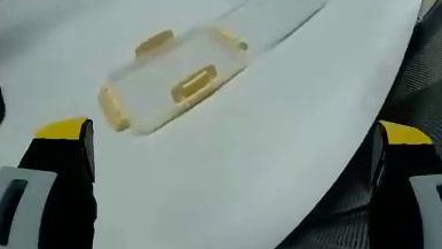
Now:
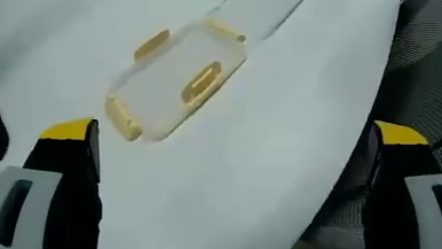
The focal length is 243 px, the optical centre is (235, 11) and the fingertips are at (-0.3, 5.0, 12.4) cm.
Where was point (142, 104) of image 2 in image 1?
[135, 99]
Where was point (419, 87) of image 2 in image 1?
[424, 111]
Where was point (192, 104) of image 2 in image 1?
[183, 105]
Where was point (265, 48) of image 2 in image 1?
[268, 58]
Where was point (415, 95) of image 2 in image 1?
[420, 116]
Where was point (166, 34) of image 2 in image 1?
[169, 35]
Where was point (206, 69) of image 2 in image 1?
[200, 71]
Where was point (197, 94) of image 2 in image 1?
[188, 95]
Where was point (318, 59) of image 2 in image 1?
[321, 73]
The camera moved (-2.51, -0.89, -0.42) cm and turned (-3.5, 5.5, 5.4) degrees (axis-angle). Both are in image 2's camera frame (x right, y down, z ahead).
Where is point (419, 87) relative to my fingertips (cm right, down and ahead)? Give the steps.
Same point in image 1: (424, 111)
Lens distortion: too large to triangulate
Estimated depth ≈ 22.8 cm
Right of the camera ≈ 23.0 cm
Down from the camera ≈ 9.5 cm
From the fingertips = (right, down, depth) - fingertips = (23.0, 9.5, 22.8) - (-0.3, 5.0, 12.4) = (23.3, 4.5, 10.4) cm
Between the fingers? no
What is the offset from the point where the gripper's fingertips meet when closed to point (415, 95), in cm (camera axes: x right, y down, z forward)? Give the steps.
Same point in image 1: (420, 116)
Lens distortion: too large to triangulate
Estimated depth ≈ 22.3 cm
Right of the camera ≈ 21.9 cm
Down from the camera ≈ 10.3 cm
From the fingertips = (right, down, depth) - fingertips = (21.9, 10.3, 22.3) - (-0.3, 5.0, 12.4) = (22.2, 5.3, 9.9) cm
Between the fingers? no
